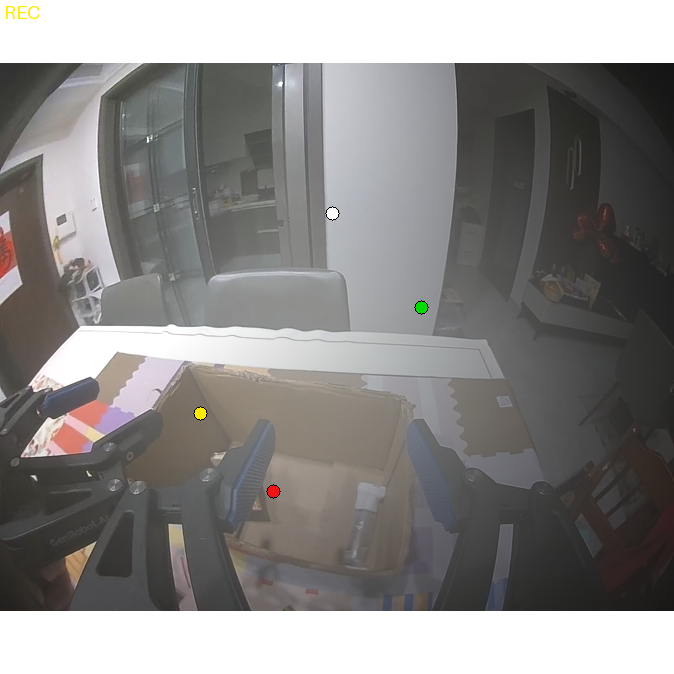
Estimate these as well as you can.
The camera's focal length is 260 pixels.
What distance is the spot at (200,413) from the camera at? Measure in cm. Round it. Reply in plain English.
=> Around 27 centimetres.
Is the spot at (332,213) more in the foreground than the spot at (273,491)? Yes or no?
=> no
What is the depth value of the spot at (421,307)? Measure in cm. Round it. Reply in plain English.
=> Maybe 134 centimetres.
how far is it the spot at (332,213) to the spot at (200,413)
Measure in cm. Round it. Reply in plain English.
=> Roughly 109 centimetres in a straight line.
